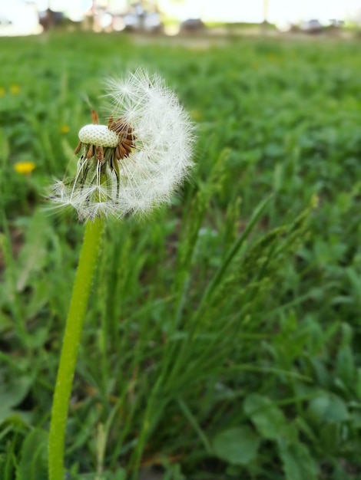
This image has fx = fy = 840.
[request] Q: distance between point (76, 185) and the white dandelion puff located at (130, 152)? I need it in mm. Tell me briefly.
[reply] Around 18 millimeters, point to point.
[request] Say the depth of the white dandelion puff. I need it in mm. Tell me briefly.
[reply] The depth is 232 millimeters.
[request] Compute the depth of point (76, 185) in camera coordinates. I need it in mm. Tell me briefly.
[reply] Close to 232 millimeters.
[request] How far off is point (87, 160) from whoever took this picture? I need it in mm. Tell me briefly.
[reply] It's 226 millimeters away.
[request] depth from camera for point (173, 143)
I need it in mm. Tell me briefly.
[reply] Roughly 246 millimeters.
